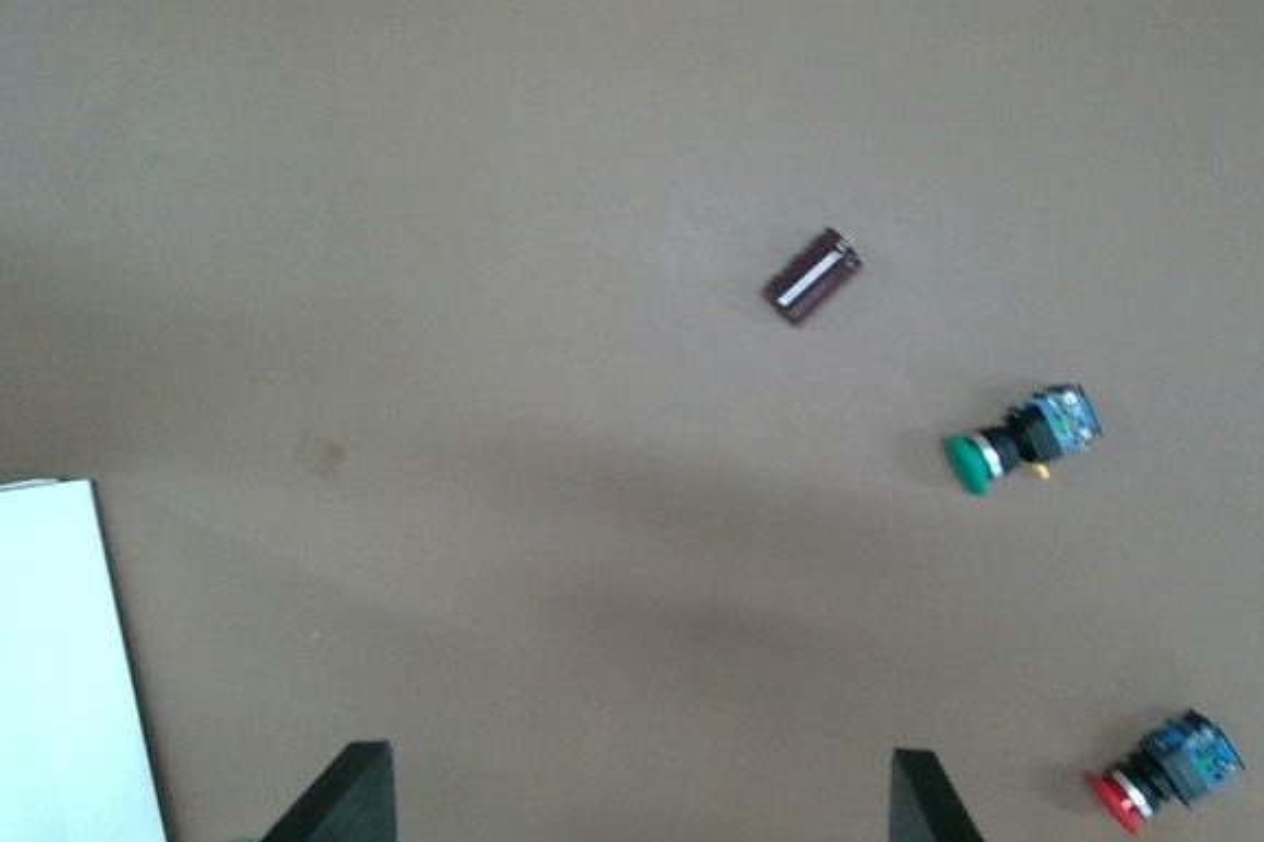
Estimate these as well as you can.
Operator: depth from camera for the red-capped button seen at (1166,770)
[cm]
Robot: 49.6 centimetres or so.
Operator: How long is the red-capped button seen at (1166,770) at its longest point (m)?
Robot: It's 0.079 metres long.
